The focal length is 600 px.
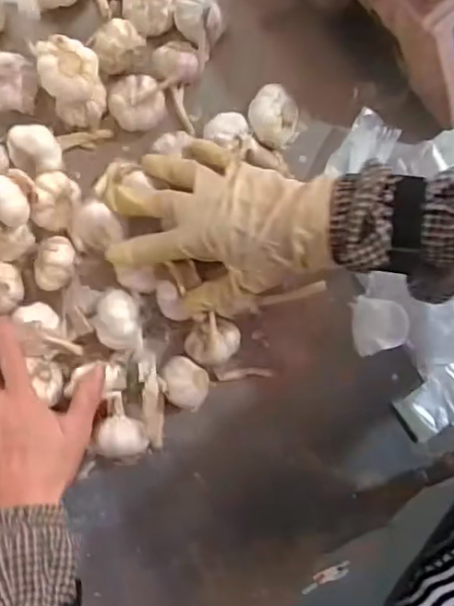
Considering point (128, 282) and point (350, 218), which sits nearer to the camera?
point (350, 218)

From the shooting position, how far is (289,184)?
0.45m

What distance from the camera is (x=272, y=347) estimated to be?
544mm

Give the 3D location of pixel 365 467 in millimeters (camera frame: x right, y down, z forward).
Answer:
(127, 151, 539)

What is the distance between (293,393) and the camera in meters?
0.55

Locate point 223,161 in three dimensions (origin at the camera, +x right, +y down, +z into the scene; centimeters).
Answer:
(-0.3, -11.3, 48.9)

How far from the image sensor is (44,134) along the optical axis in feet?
1.66

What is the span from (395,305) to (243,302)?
133 millimetres

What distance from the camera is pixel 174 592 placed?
539 mm

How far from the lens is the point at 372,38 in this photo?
55.0 cm

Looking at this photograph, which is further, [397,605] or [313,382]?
[313,382]

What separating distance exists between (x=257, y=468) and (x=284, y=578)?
10.6 centimetres

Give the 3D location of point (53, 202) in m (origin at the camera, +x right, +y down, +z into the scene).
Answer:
(-0.147, -0.084, 0.506)

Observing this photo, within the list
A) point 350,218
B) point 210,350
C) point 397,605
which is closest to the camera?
point 397,605

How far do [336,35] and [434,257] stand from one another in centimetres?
26.9

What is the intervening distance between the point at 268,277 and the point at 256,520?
246mm

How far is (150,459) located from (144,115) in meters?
0.31

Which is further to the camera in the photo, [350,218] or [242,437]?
[242,437]

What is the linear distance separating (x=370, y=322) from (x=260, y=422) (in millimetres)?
136

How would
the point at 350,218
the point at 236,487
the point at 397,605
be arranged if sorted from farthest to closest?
the point at 236,487
the point at 350,218
the point at 397,605

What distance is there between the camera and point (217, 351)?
50.7 cm

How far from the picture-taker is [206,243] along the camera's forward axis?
456mm

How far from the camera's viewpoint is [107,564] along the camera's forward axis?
1.783ft
